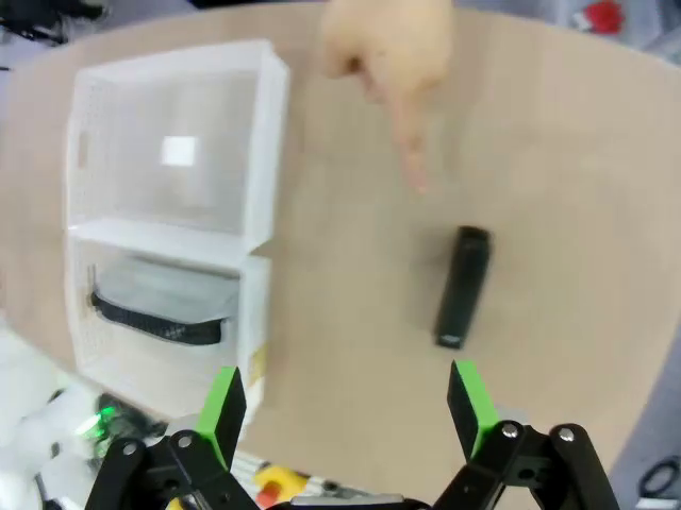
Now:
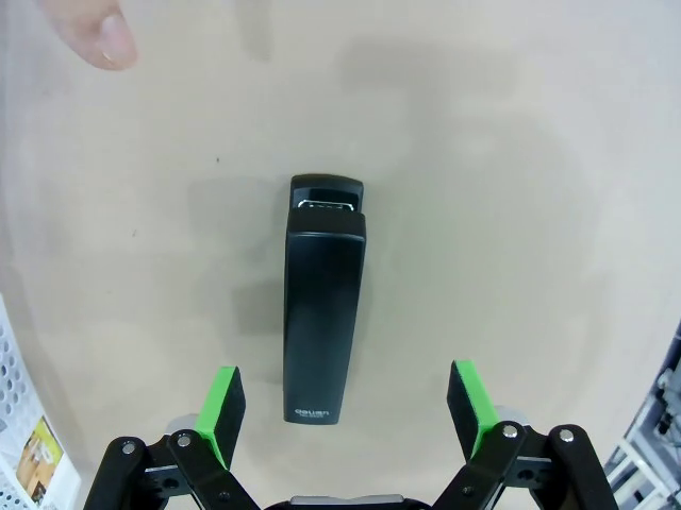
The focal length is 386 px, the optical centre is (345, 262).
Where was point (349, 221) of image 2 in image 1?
[486, 245]
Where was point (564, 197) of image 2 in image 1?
[587, 250]
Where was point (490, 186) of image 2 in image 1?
[548, 241]
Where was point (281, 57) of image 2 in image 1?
[461, 172]
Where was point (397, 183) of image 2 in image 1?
[506, 235]
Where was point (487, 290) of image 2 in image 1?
[545, 294]
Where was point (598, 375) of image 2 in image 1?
[612, 364]
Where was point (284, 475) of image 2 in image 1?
[416, 401]
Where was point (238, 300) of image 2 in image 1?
[423, 282]
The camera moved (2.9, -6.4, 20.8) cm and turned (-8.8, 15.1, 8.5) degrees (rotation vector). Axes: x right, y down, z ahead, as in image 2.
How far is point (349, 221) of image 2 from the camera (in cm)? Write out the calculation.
In image 1: (486, 245)
Lens distortion: too large to triangulate
Estimated depth ≈ 13.6 cm
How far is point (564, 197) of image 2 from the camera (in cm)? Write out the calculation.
In image 1: (587, 250)
Lens distortion: too large to triangulate
Estimated depth ≈ 17.9 cm
